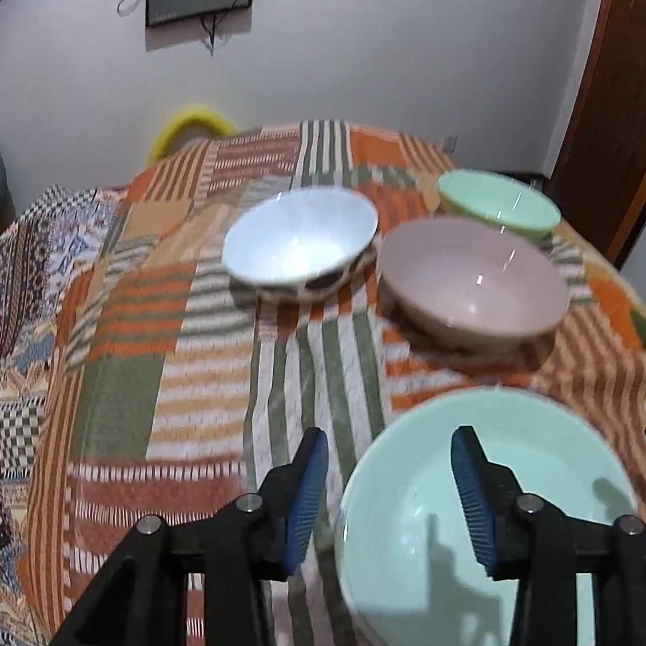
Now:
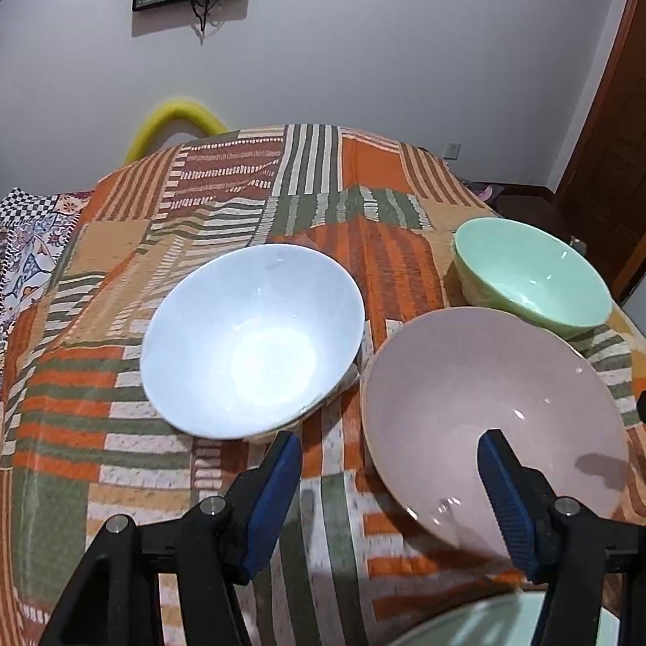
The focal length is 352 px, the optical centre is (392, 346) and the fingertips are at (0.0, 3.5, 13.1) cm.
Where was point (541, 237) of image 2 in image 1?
[506, 180]
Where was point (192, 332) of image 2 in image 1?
[256, 243]
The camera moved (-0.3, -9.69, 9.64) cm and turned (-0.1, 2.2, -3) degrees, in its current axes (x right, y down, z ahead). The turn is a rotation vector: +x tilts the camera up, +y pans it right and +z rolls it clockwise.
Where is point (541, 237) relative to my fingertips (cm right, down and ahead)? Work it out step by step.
Match in image 1: (506, 180)
Lens distortion: too large to triangulate
Depth ≈ 30.9 cm
Right of the camera ≈ 14.5 cm
Down from the camera ≈ -10.6 cm
From the fingertips = (right, down, depth) - fingertips = (14.5, -10.6, 30.9) - (0.0, 3.5, 13.1) = (14.5, -14.1, 17.8) cm
Would the fingertips close on that exact spot? no
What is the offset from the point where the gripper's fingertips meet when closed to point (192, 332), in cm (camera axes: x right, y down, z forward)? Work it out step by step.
Match in image 1: (256, 243)
Lens distortion: too large to triangulate
Depth ≈ 21.0 cm
Right of the camera ≈ -13.5 cm
Down from the camera ≈ -1.0 cm
From the fingertips = (right, down, depth) - fingertips = (-13.5, -1.0, 21.0) - (0.0, 3.5, 13.1) = (-13.5, -4.5, 7.9) cm
Would the fingertips close on that exact spot? no
